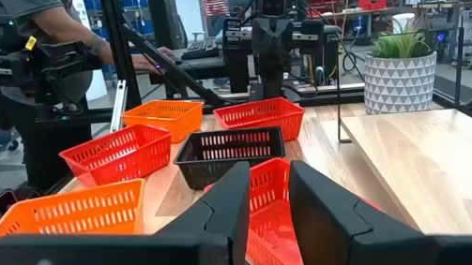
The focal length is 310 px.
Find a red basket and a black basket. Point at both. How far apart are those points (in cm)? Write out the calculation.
Red basket: pixel (271, 250), depth ≈ 24.8 cm
Black basket: pixel (213, 149), depth ≈ 54.8 cm
Offset across the image ≈ 9.4 cm
Depth offset = 54.8 - 24.8 = 30.0 cm
Straight-line distance = √(offset across the image² + depth offset²) = √(9.4² + 30.0²) = 31.4 cm
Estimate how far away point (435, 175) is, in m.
0.36
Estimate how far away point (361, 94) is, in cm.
76.4
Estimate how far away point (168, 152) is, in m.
0.55
